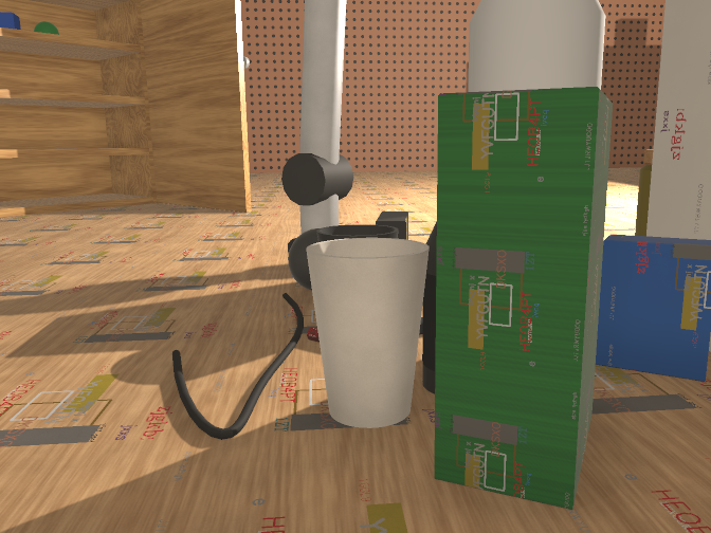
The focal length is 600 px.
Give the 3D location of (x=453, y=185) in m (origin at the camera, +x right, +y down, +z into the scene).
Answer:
(0.041, -0.033, 0.245)

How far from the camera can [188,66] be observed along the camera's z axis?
4.718 feet

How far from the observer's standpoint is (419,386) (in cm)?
38.2

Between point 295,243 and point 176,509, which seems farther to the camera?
point 295,243

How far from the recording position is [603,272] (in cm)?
39.7

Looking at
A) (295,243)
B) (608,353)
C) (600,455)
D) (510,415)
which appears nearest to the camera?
(510,415)

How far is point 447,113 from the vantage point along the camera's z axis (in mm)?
241

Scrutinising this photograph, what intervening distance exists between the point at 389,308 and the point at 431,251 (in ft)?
0.208

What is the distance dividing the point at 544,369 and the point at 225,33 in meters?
1.263

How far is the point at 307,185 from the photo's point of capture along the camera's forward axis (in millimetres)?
711

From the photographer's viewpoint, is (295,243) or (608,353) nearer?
(608,353)

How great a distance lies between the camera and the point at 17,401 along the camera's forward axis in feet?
1.230

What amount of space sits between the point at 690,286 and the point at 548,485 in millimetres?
195

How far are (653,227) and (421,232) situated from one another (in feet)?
1.922

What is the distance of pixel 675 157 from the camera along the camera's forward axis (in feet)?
1.467

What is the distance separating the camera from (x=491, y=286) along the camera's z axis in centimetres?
24.6

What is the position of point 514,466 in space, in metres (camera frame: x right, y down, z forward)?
(0.069, 0.087, 0.257)

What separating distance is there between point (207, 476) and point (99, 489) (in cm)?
4.8

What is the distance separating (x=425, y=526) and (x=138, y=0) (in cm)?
162.4

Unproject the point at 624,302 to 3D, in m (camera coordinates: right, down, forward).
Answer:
(0.181, 0.024, 0.394)

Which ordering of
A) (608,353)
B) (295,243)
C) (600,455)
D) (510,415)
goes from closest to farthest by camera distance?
1. (510,415)
2. (600,455)
3. (608,353)
4. (295,243)

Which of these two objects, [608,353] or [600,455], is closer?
[600,455]

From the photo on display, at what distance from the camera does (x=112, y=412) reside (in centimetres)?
35.5
